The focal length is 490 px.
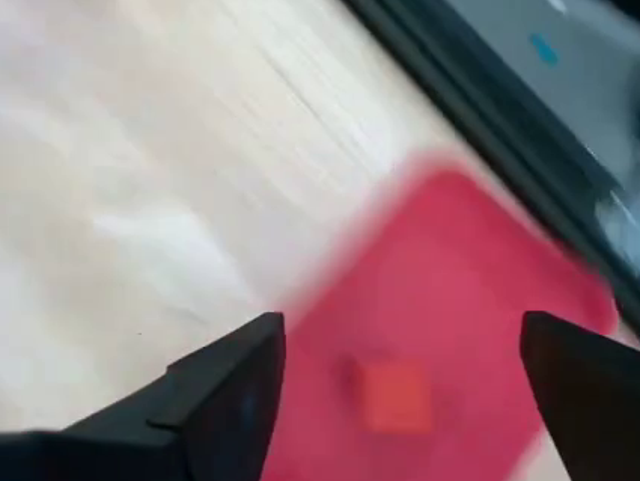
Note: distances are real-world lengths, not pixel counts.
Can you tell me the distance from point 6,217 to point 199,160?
10.8 cm

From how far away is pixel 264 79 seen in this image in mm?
304

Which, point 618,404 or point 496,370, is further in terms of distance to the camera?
point 496,370

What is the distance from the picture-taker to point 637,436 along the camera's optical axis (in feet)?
0.21

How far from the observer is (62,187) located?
0.29 meters

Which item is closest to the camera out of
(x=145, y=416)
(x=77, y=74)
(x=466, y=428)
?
(x=145, y=416)

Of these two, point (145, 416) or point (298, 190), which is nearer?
point (145, 416)

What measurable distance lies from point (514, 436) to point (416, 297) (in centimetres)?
9.9

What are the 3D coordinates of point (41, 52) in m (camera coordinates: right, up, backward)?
(-0.163, 0.110, -0.299)

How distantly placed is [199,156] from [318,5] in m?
0.12

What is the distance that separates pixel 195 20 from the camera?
1.010 feet

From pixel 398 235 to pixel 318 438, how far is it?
12.4 centimetres

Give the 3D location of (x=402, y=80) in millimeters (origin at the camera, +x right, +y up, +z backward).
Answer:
(53, 102, -308)

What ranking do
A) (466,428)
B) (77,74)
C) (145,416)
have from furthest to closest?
(77,74)
(466,428)
(145,416)

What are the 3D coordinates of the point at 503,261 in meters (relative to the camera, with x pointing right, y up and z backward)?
(0.113, -0.013, -0.290)

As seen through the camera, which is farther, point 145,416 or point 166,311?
point 166,311

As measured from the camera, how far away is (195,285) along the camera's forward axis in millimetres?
280

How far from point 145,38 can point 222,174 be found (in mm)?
97

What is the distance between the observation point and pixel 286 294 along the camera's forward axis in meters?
0.28

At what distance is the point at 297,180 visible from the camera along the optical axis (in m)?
0.29

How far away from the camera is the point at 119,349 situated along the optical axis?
273mm

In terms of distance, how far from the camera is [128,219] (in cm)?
28.5

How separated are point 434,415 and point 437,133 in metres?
0.17
